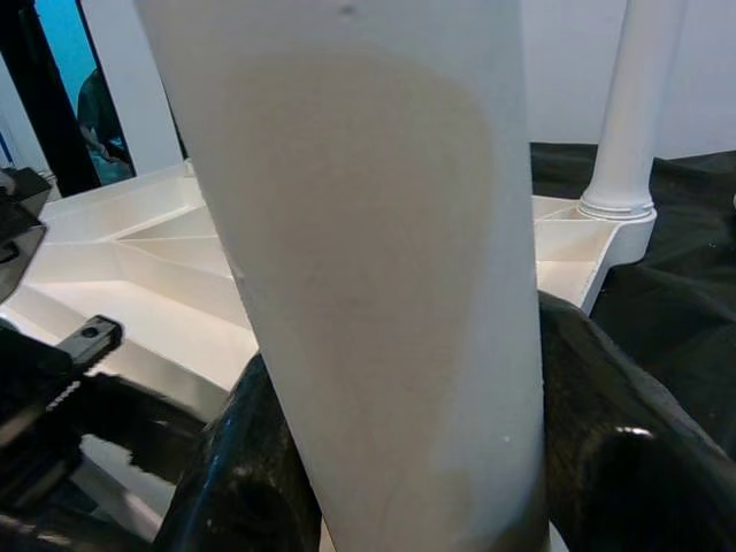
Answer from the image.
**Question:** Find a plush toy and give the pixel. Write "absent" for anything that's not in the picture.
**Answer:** absent

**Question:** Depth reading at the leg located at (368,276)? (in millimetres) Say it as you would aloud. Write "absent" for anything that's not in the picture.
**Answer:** fifty-two millimetres

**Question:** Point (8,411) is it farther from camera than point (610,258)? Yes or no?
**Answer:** no

